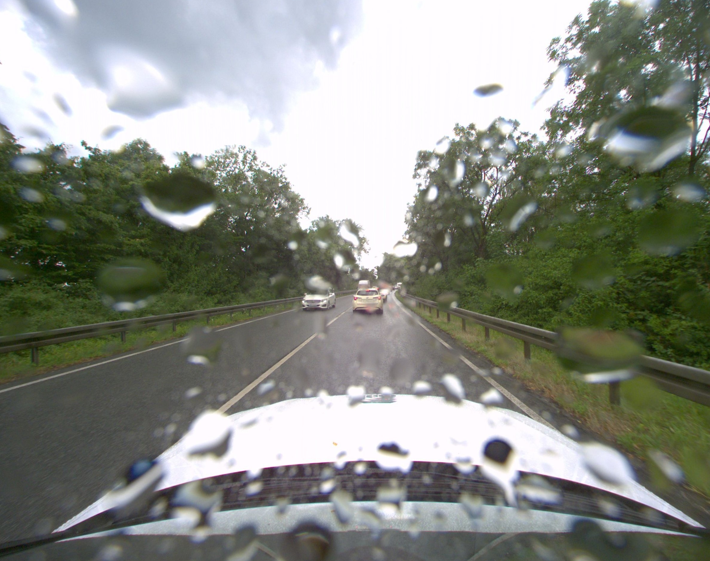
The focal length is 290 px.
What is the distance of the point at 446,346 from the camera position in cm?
708

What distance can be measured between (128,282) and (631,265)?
18.4 metres

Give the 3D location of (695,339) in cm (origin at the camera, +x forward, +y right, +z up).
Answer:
(488, 611, -104)

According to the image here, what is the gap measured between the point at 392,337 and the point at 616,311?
5.34 m

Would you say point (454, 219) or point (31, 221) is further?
point (454, 219)

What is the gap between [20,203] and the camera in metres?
8.31

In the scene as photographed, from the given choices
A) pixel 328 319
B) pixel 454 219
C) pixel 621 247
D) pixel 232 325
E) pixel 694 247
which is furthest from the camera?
pixel 454 219

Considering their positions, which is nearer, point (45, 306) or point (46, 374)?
point (46, 374)

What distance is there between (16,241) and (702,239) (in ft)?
57.9

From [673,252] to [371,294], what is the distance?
11869 millimetres

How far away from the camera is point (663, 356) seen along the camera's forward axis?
5795 millimetres

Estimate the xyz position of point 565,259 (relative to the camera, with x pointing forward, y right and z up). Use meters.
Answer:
(7.77, 5.85, 0.56)

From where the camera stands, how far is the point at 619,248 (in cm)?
763

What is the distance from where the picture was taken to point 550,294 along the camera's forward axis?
24.0 ft

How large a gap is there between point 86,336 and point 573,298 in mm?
11171

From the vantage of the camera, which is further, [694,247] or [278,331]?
[278,331]

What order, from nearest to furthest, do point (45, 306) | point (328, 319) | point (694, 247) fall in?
point (694, 247)
point (45, 306)
point (328, 319)

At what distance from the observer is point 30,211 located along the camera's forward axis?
382 inches

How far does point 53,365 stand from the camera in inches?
239

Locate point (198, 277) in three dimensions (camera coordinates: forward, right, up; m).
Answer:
(16.77, -8.78, 0.15)

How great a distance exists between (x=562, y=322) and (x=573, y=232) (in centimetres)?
511

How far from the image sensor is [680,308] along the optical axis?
5388mm

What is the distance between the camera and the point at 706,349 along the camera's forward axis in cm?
431
